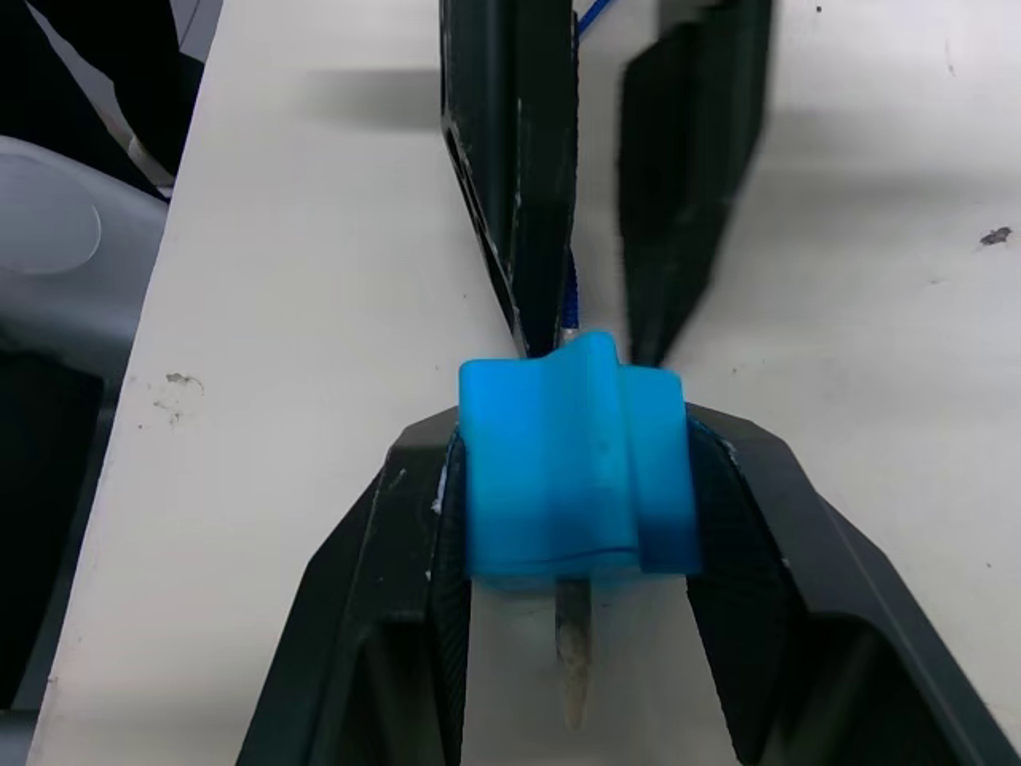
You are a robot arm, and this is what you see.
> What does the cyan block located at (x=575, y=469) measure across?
28mm
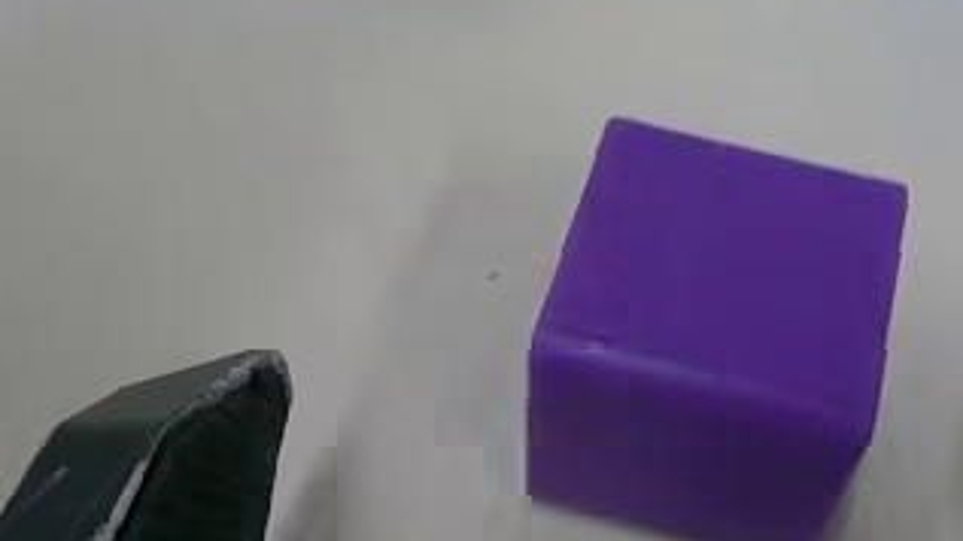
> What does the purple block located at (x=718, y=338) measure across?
28mm
